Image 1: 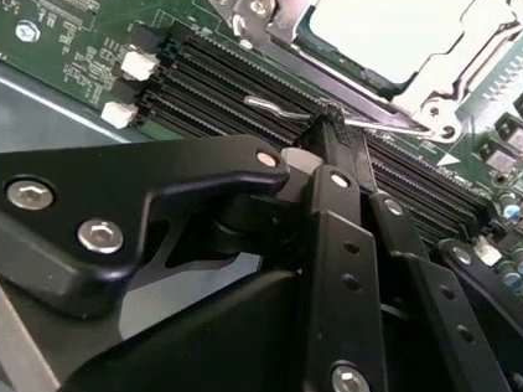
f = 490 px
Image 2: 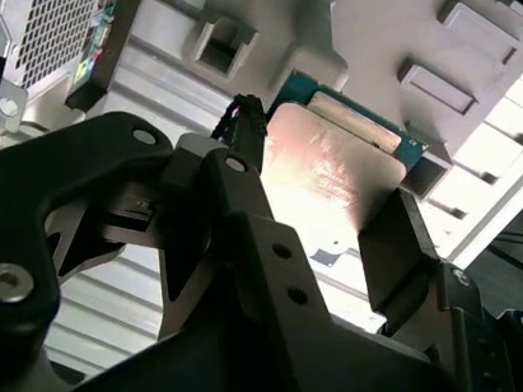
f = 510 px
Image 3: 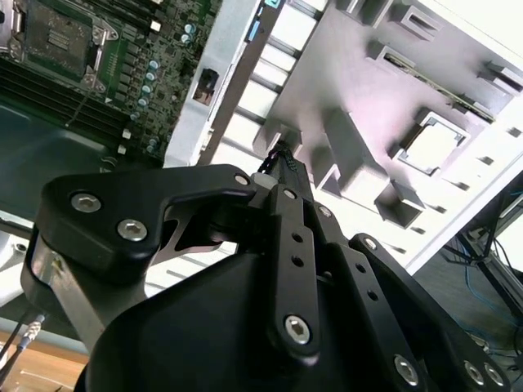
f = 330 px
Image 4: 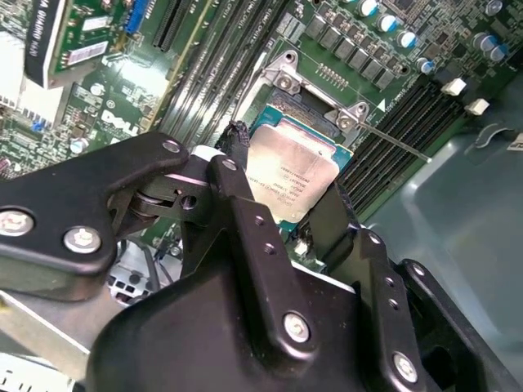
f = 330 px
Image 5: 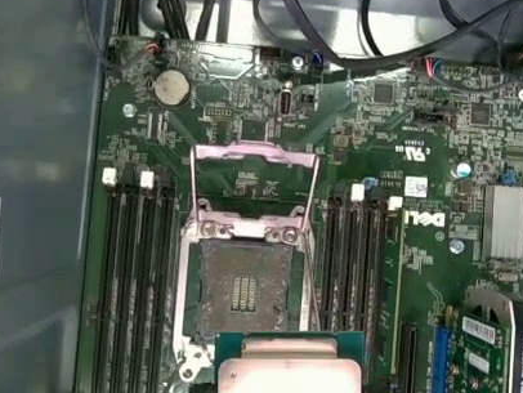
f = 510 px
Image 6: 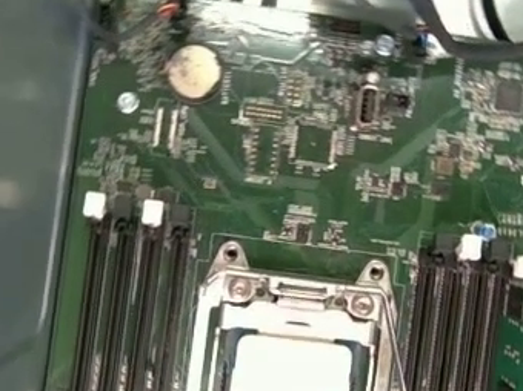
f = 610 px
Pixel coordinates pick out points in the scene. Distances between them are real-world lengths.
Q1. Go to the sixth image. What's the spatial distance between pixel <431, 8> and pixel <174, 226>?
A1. About 114 mm.

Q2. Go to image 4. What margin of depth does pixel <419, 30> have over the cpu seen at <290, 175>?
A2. Depth difference is 32 mm.

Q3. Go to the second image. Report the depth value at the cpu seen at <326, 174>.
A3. I'd say 150 mm.

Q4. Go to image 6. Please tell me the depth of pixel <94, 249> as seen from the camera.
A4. 228 mm.

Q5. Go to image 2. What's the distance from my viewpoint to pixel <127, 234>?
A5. Pixel <127, 234> sits about 110 mm away.

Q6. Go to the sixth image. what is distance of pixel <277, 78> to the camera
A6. It's 236 mm away.

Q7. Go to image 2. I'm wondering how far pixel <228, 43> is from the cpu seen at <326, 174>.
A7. My estimate is 227 mm.

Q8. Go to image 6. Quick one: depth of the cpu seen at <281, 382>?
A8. The depth is 225 mm.

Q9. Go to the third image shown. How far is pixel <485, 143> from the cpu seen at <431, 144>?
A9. It comes to 77 mm.

